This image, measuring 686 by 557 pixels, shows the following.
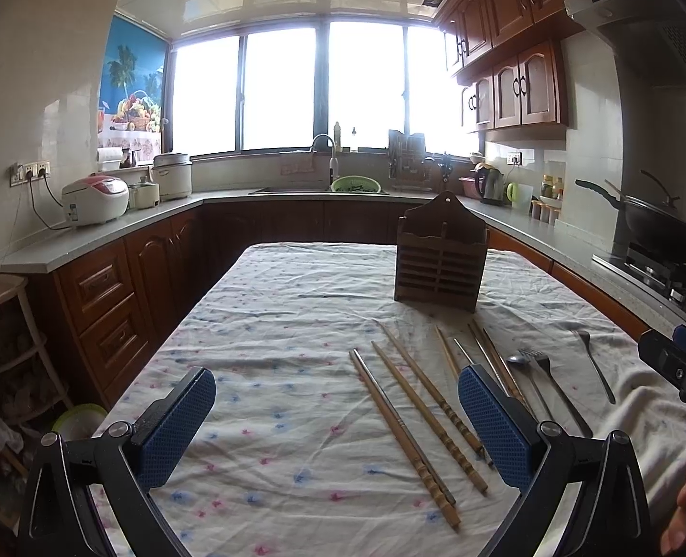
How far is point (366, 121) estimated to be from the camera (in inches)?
82.24

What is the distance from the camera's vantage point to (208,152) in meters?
2.149

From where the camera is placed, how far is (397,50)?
1855 millimetres

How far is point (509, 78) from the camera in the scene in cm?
114.3

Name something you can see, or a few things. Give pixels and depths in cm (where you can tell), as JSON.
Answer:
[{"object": "rice cooker", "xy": [95, 198], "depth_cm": 87.5}, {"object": "stove", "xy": [646, 272]}, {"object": "sink", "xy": [323, 186]}]

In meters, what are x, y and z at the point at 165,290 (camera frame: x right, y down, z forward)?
(-0.843, 0.055, 1.221)

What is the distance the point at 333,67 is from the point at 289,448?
251.2 centimetres

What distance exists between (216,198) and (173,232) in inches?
15.11

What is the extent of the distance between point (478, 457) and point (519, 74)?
1657mm

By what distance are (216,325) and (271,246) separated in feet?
1.306

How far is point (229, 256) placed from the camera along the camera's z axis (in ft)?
5.522

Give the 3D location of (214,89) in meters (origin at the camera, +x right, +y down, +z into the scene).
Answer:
(-1.074, -1.610, 1.942)

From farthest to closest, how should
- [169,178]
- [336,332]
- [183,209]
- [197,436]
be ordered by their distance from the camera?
[169,178] > [183,209] > [336,332] > [197,436]

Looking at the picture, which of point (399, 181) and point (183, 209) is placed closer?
point (183, 209)

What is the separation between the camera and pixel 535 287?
0.560 metres

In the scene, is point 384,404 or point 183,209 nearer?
point 384,404

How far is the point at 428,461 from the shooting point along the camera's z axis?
207mm

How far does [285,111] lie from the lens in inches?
81.30
